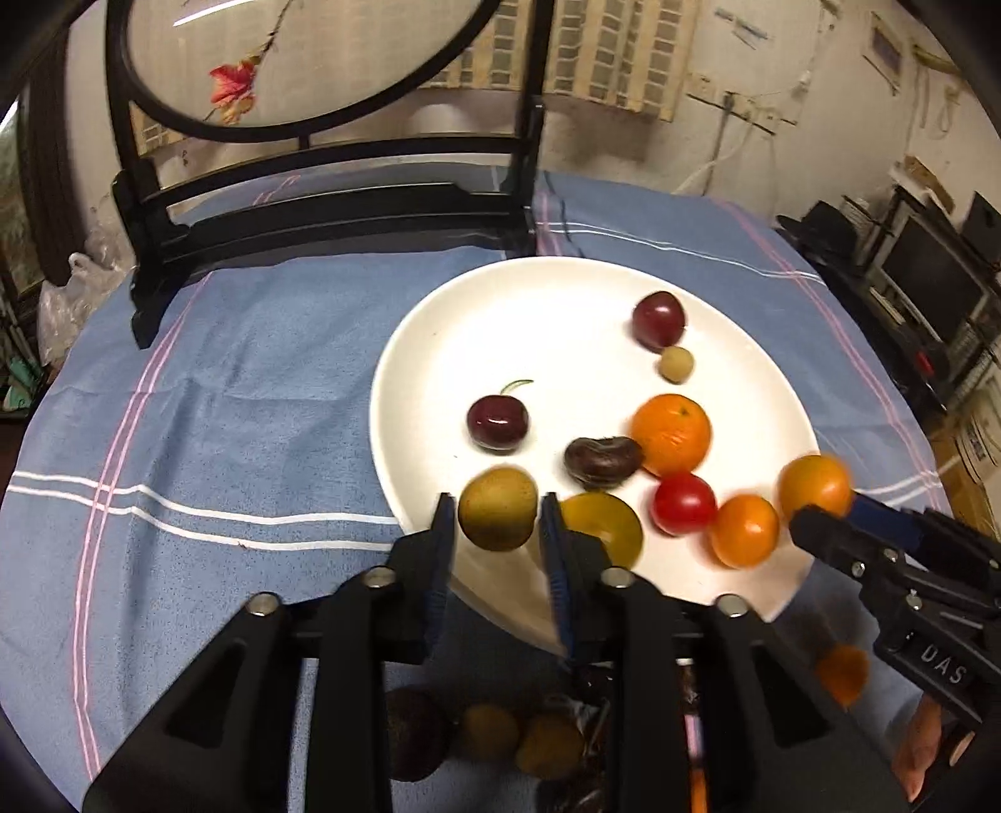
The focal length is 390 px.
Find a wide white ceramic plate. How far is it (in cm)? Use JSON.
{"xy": [564, 300], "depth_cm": 25.5}
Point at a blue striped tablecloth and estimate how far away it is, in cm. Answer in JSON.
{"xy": [250, 376], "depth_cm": 21.0}
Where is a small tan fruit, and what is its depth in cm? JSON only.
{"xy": [676, 364], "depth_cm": 22.0}
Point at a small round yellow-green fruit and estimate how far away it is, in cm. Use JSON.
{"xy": [498, 511], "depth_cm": 11.0}
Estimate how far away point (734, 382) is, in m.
0.228
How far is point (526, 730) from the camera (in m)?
0.105
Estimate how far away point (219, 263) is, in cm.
27.5
